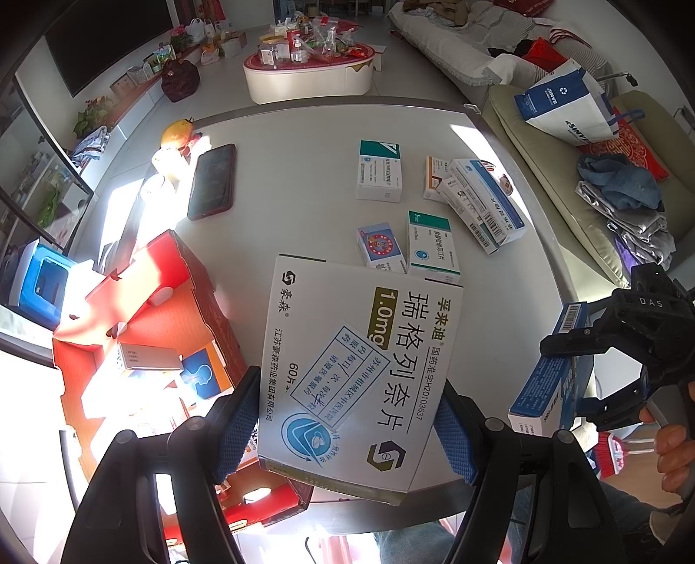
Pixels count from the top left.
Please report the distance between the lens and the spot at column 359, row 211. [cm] 29.0
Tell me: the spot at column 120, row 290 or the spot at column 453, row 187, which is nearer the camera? spot at column 120, row 290
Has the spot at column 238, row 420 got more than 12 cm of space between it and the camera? no
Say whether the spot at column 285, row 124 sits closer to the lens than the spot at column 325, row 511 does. no
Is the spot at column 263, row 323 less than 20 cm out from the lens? no
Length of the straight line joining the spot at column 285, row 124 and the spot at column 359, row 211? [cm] 21.9
